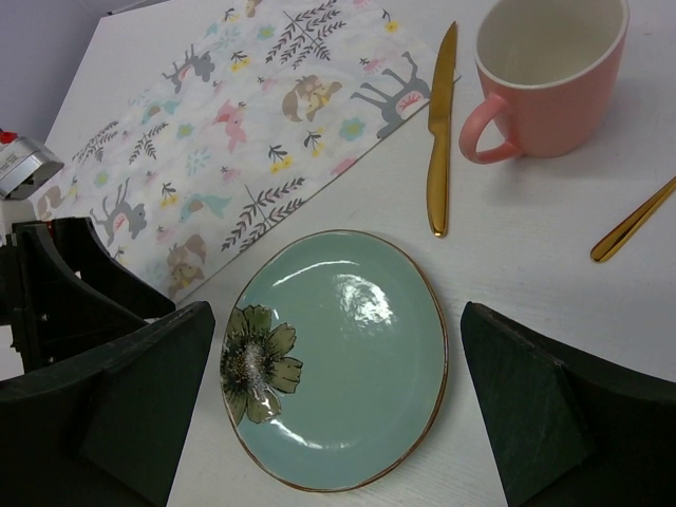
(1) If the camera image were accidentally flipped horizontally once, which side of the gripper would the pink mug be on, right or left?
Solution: left
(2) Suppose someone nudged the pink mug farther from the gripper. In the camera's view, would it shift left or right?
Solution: right
